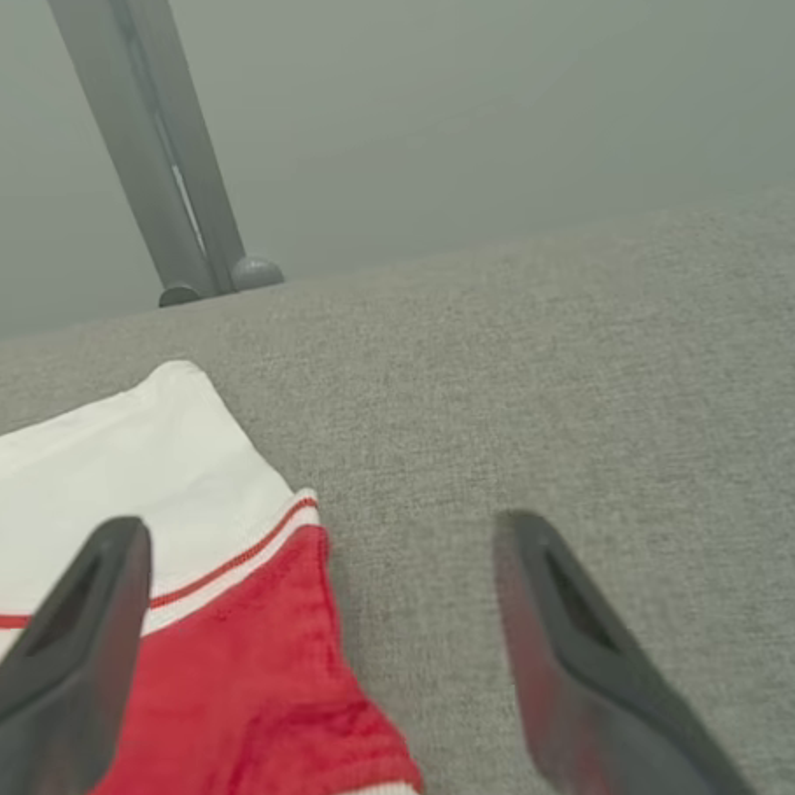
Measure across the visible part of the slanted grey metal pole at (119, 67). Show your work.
Physical span ≈ 7.3 cm
Edges: (81, 82), (179, 45)
Span in the image = √((179 − 81)² + (82 − 45)²) = 105 px
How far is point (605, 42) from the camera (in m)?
0.551
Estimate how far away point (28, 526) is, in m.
0.248
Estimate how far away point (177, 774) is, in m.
0.168
